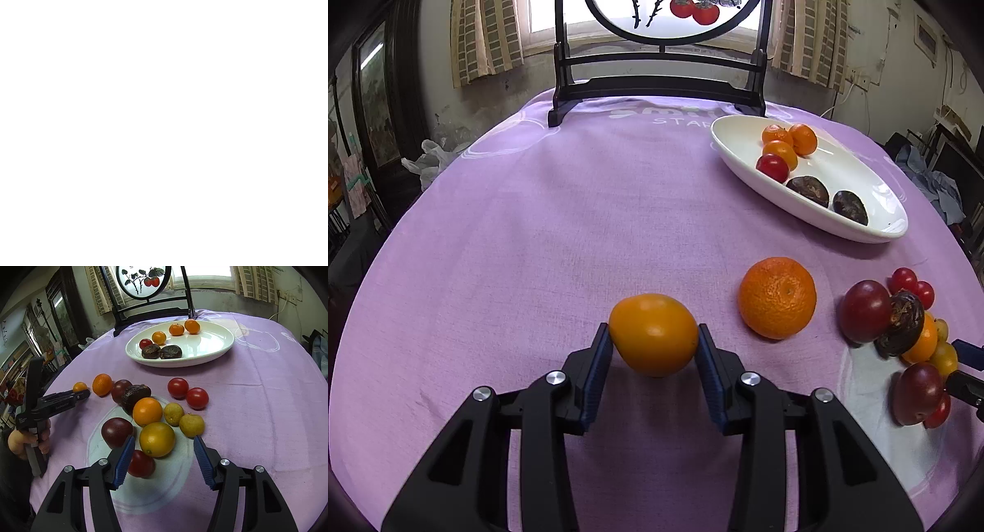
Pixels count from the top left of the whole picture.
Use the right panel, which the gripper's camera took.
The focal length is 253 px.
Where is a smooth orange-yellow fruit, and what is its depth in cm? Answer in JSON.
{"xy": [653, 333], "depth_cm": 9.5}
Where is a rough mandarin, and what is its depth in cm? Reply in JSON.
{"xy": [778, 297], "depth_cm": 11.0}
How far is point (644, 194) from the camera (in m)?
0.200
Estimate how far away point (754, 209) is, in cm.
19.5
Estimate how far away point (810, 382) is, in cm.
10.8
